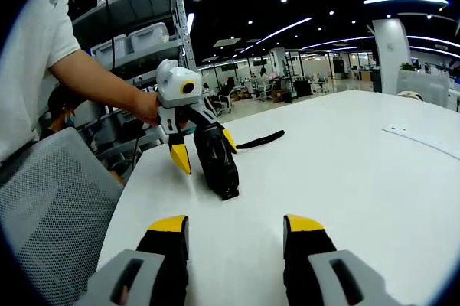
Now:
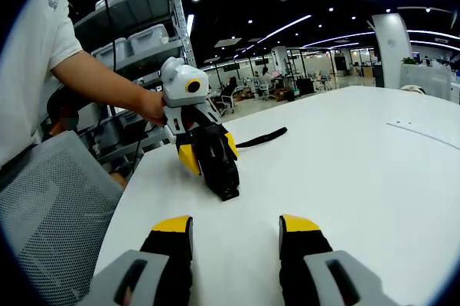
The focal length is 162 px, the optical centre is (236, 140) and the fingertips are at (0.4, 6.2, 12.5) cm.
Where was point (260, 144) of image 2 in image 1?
[259, 146]
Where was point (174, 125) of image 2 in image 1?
[167, 126]
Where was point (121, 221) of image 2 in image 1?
[121, 219]
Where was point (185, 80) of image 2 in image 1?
[180, 82]
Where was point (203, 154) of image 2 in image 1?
[205, 156]
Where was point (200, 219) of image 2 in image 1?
[199, 219]
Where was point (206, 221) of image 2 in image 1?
[206, 220]
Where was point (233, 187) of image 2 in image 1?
[233, 187]
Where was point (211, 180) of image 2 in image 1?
[211, 181]
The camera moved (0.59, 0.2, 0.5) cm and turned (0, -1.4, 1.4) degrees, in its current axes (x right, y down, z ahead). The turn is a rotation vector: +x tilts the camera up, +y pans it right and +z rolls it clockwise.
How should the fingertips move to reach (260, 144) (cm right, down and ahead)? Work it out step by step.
In image 1: (259, 146)
Lens distortion: small
With the camera's turn undone = (259, 146) rotated by (0, 1.4, -1.4) degrees = (263, 145)
Shift in x = 263 − 260 = 3 px, too small to triangulate
Depth by eye ≈ 32.0 cm
Right of the camera = (x − centre x) × depth ÷ focal length = (260 − 236) × 32.0 ÷ 162 = 4.7 cm
Down from the camera = (y − centre y) × depth ÷ focal length = (144 − 140) × 32.0 ÷ 162 = 0.8 cm
Offset = (right, down, depth) − fingertips = (4.7, 0.8, 32.0) − (0.4, 6.2, 12.5) = (4.3, -5.4, 19.5) cm
Between the fingers? no
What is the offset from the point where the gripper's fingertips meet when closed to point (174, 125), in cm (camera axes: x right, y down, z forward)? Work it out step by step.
In image 1: (167, 126)
Lens distortion: small
With the camera's turn undone = (167, 126) rotated by (0, 1.4, -1.4) degrees = (171, 128)
Shift in x = 171 − 174 = -3 px, too small to triangulate
Depth by eye ≈ 25.4 cm
Right of the camera ≈ -10.4 cm
Down from the camera ≈ -2.5 cm
Offset = (right, down, depth) − fingertips = (-10.4, -2.5, 25.4) − (0.4, 6.2, 12.5) = (-10.8, -8.7, 12.9) cm
Between the fingers? no
